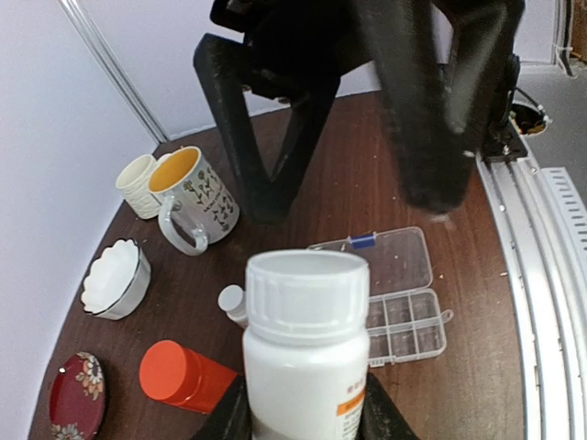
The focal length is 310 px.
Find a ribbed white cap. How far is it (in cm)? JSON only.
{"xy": [306, 295], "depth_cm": 6.0}
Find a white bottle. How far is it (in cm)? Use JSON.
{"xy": [306, 338], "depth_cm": 6.1}
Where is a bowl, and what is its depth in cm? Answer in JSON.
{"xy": [116, 281], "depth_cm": 45.2}
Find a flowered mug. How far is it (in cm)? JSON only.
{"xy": [198, 203], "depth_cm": 37.6}
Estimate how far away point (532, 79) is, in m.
0.43
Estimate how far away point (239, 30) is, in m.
0.12
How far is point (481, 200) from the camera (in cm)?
33.1
